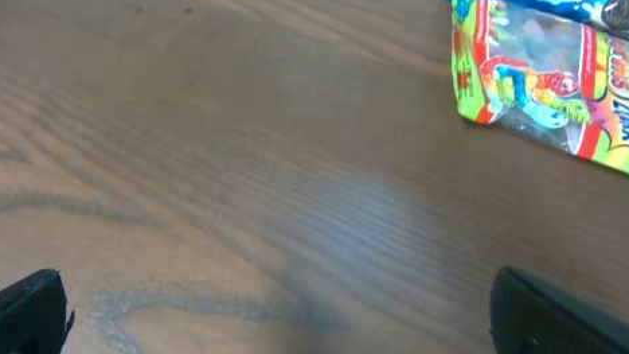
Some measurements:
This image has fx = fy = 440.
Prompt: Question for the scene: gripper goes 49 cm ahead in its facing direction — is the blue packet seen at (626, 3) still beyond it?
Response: Nope.

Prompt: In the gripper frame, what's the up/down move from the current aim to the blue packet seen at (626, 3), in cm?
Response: up: 3.5

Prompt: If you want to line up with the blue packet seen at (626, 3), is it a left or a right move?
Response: right

